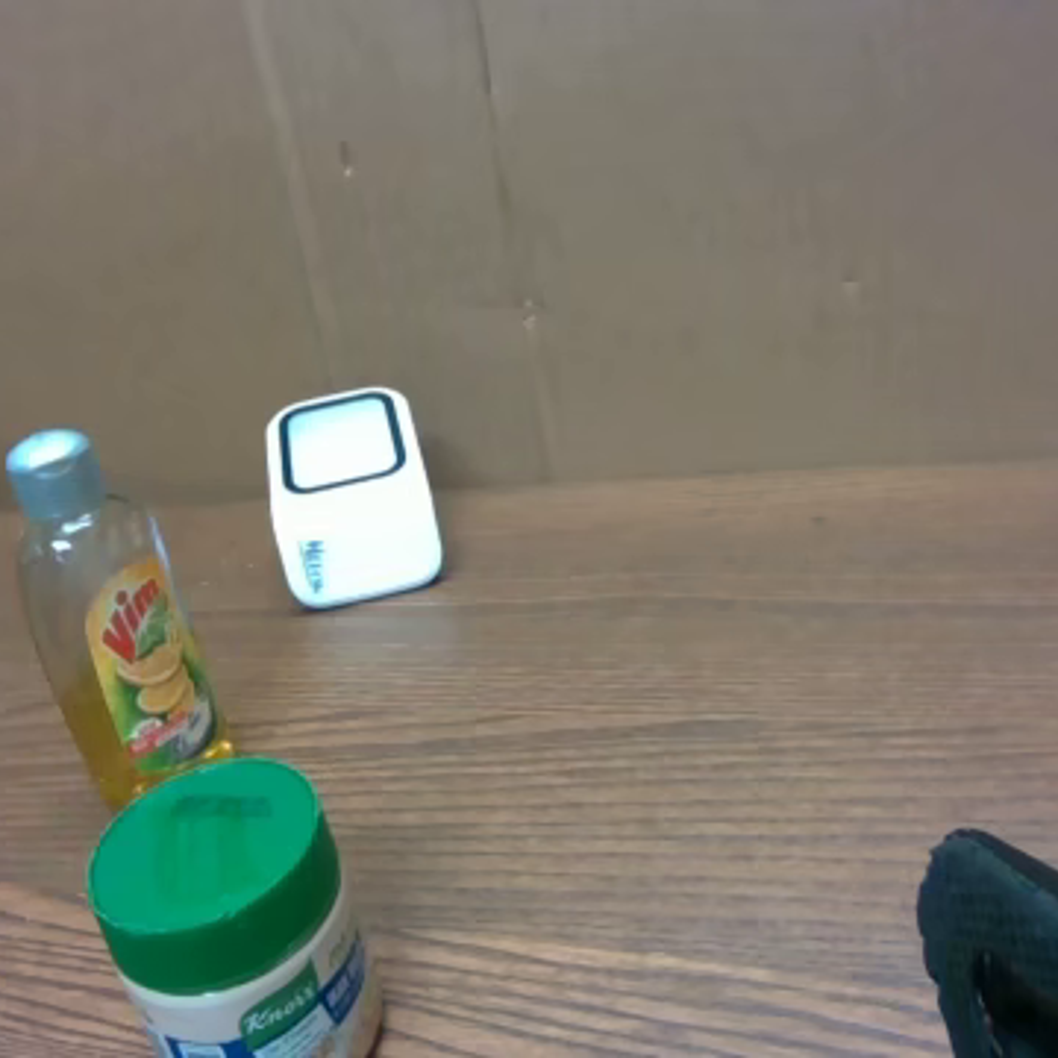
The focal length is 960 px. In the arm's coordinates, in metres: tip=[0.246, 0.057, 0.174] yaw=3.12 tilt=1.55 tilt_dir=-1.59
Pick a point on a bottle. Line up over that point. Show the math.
Bottle: at (107, 618)
Where the gripper would land: below the picture
Offset right in the picture: about -0.159 m
Offset up in the picture: about 0.244 m
Picture right, in the arm's axes = (cos(yaw), sin(yaw)) = (cos(3.12), sin(3.12)) = (-1.000, 0.022)
Picture up, in the arm's axes = (-sin(yaw), cos(yaw)) = (-0.022, -1.000)
Move = offset right * picture right + offset up * picture up = -0.159 * (-1.000, 0.022) + 0.244 * (-0.022, -1.000) = (0.154, -0.247) m
New position = tip + move = (0.246, 0.057) + (0.154, -0.247) = (0.400, -0.190) m
Distance to move = sqrt(0.154^2 + (-0.247)^2) = 0.291 m
Lined up before moving (within 0.02 m)? 0.291 >= 0.02, so no
